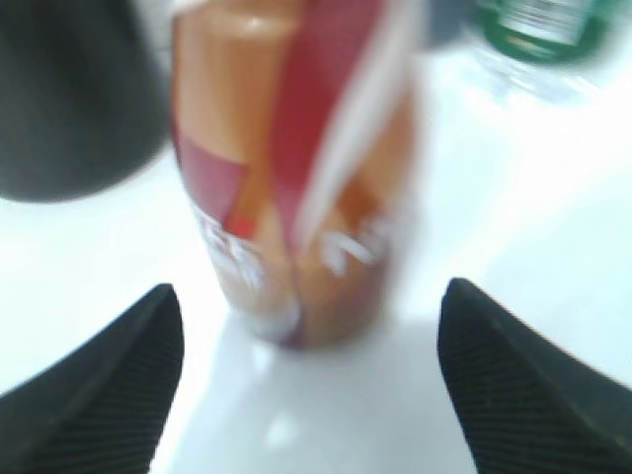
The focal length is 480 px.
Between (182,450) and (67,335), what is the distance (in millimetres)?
51

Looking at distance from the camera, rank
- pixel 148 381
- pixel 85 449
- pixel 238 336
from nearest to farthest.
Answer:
pixel 85 449
pixel 148 381
pixel 238 336

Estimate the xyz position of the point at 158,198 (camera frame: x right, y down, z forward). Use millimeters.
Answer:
(-58, -7, 177)

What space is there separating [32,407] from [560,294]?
13.6cm

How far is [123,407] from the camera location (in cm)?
8.6

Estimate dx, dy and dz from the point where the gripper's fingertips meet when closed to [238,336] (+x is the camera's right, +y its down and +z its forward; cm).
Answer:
(-2.1, 0.8, 1.7)

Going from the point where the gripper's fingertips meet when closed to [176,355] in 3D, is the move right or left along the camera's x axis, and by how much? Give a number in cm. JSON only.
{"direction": "left", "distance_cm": 3.2}

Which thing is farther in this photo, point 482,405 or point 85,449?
point 482,405

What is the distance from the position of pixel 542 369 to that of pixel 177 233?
122mm

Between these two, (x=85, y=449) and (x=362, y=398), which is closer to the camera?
(x=85, y=449)

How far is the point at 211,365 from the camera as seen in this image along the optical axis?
13.2cm

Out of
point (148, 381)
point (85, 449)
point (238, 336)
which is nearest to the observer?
point (85, 449)

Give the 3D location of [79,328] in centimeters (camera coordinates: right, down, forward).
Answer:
(-7.0, 3.2, 14.3)

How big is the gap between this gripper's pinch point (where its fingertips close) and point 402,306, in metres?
0.036

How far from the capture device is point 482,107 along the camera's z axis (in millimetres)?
204

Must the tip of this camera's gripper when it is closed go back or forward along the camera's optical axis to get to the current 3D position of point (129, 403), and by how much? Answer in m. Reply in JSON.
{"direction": "back", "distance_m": 0.032}

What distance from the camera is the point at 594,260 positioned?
15.3 centimetres

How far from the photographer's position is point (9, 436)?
0.062 m

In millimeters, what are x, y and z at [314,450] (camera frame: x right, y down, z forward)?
(-1, 57, 119)

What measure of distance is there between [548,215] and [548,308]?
0.038 meters

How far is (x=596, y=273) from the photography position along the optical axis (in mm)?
149

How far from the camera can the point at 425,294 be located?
0.147m

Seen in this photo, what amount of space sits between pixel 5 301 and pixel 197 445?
0.079 m

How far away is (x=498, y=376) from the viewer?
90mm

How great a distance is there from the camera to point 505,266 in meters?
0.153

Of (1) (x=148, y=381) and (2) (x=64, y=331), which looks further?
(2) (x=64, y=331)

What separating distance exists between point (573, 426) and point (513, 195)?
0.120 meters
